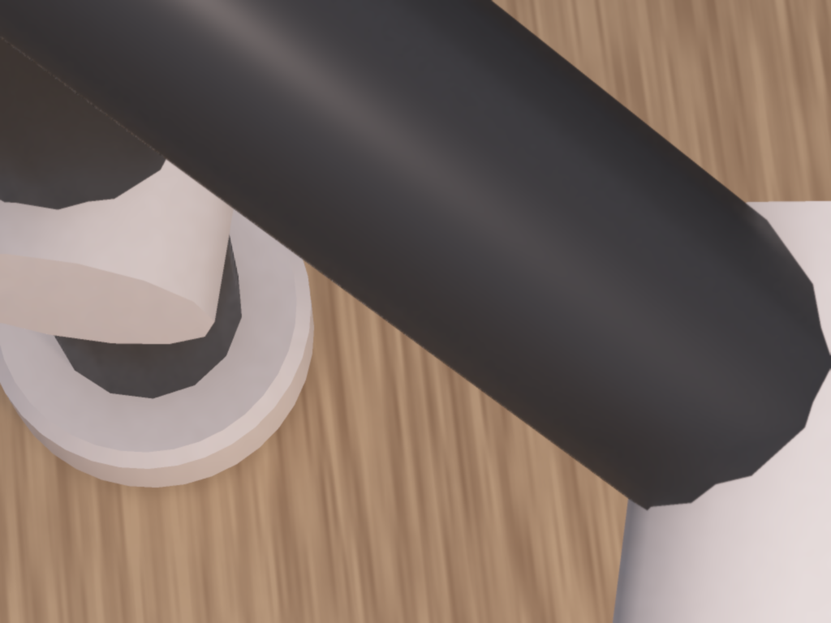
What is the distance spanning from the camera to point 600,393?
481 mm

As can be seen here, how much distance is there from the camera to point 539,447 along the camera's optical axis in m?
0.837

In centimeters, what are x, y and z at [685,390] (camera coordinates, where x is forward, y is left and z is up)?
(48.0, -4.6, -1.4)

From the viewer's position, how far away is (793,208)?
500 millimetres

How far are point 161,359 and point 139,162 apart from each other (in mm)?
149

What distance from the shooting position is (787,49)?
0.870 m

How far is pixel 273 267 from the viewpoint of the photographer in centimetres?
81.5

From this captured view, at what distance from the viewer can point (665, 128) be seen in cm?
86.3

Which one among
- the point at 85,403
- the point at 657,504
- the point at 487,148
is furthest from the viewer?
the point at 85,403

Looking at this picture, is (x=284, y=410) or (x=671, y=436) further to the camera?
(x=284, y=410)

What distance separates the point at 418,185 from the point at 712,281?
0.056 meters

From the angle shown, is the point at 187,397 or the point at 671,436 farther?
the point at 187,397

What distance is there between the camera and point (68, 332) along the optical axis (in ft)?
2.261

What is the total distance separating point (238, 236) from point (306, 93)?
36.7 cm

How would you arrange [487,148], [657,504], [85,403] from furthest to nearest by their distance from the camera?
[85,403] → [657,504] → [487,148]

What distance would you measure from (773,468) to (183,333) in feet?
0.730

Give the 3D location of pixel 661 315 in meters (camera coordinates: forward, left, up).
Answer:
(0.475, -0.042, -0.001)

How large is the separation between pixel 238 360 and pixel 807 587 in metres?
0.351

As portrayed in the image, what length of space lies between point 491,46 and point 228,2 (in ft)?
0.158

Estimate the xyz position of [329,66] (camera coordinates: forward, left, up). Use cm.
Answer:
(45.1, 1.4, 4.0)

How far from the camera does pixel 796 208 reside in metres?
0.500

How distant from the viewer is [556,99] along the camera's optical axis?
1.547ft
